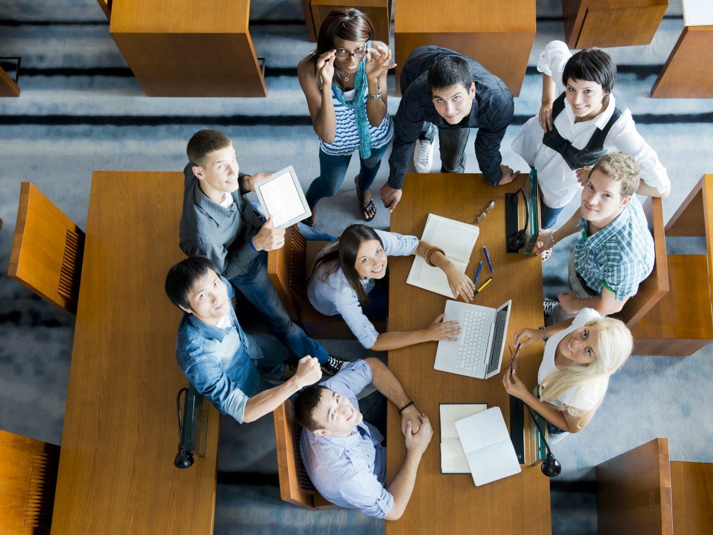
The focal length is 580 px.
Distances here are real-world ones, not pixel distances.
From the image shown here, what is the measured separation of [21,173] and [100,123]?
2.01 ft

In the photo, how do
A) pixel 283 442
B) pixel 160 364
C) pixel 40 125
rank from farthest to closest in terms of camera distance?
pixel 40 125 → pixel 160 364 → pixel 283 442

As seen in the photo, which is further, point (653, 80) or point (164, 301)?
point (653, 80)

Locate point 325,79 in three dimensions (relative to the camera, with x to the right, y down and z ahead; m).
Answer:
(-0.14, -0.83, 2.56)

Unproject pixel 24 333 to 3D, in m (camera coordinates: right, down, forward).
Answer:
(-2.01, 0.40, 3.51)

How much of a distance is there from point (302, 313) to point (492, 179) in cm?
117

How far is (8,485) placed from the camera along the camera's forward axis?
2.45 m

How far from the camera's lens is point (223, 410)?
7.51 ft

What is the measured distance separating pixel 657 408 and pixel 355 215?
2070 mm

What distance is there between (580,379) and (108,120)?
3.50 metres

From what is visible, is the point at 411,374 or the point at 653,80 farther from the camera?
the point at 653,80

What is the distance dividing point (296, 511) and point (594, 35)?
11.7 ft

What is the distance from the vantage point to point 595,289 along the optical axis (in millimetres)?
2528

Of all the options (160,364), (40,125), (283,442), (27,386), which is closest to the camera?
(283,442)

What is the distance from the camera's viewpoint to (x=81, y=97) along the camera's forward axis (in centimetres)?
410

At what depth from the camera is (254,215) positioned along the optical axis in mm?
2632

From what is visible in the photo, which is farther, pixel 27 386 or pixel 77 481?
pixel 27 386

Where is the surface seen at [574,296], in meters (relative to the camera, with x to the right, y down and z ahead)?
(1.00, 0.13, 2.65)

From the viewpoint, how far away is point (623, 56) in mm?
3997

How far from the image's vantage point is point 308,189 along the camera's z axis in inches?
137

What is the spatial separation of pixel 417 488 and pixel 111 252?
185cm

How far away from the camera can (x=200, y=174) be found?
2.33 metres

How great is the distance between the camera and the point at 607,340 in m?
2.04
